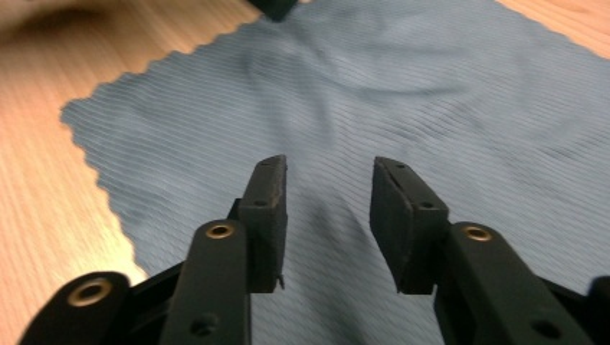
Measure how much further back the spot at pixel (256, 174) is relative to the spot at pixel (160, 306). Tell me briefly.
2.6 centimeters.
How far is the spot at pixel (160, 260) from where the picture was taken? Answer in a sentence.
The spot at pixel (160, 260) sits about 11.5 centimeters away.
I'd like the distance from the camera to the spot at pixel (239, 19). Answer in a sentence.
The spot at pixel (239, 19) sits about 18.6 centimeters away.
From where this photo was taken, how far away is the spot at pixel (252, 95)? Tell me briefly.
Approximately 15.6 centimeters.
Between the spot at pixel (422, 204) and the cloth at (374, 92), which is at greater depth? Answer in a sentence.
That would be the cloth at (374, 92).
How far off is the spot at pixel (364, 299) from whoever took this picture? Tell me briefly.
Approximately 10.8 centimeters.
